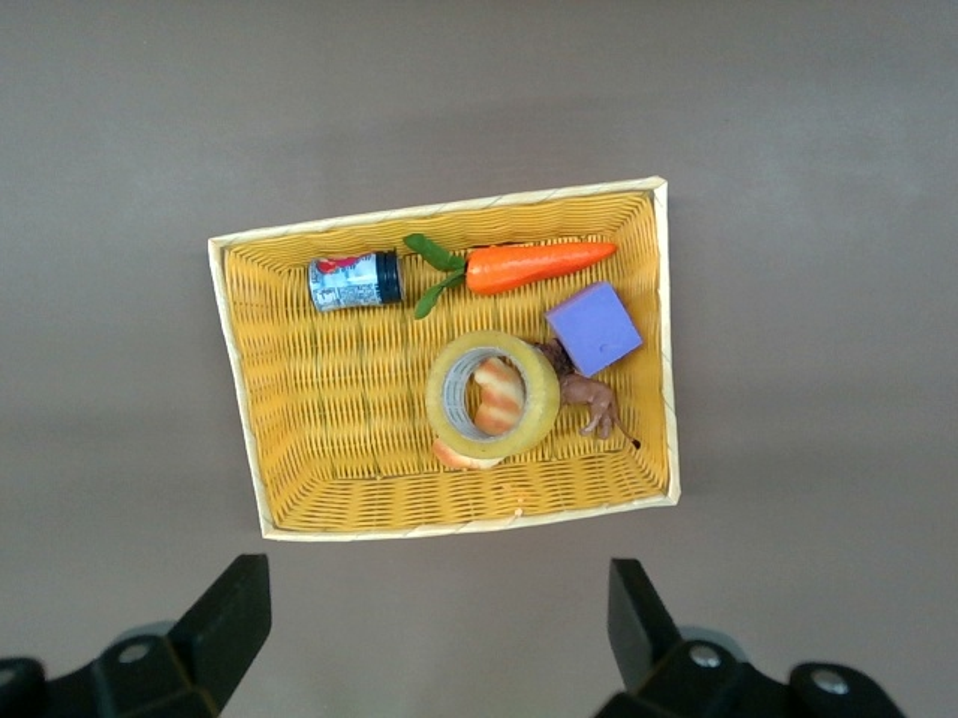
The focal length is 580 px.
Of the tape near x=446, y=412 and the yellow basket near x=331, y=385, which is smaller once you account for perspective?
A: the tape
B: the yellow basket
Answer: A
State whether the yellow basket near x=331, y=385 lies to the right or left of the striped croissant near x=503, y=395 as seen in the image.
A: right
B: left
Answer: B
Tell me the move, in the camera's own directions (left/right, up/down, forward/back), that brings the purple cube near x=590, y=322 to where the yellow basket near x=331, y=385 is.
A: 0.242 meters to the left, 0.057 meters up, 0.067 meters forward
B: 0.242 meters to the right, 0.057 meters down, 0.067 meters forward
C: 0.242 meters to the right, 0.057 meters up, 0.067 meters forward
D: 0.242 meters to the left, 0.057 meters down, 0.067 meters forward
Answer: D
